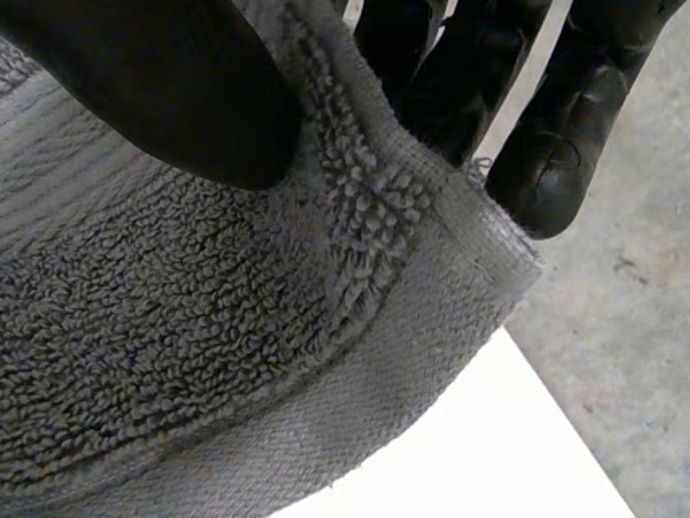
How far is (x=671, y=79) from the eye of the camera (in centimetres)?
45.1

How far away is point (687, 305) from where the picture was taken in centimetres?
46.9

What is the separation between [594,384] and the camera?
0.51 meters

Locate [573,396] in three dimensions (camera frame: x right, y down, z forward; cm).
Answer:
(18.3, 11.0, 51.5)

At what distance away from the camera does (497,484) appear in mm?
348

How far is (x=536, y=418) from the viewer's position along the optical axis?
18.05 inches

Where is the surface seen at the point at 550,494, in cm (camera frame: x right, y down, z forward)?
(12.8, 14.7, 39.9)

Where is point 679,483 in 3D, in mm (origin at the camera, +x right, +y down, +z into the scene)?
(256, 172, 490)

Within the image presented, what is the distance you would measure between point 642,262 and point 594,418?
0.13 metres

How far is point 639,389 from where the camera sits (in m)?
0.49

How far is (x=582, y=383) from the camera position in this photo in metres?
0.51

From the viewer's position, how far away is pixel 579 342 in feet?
1.66

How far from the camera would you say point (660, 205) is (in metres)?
0.47
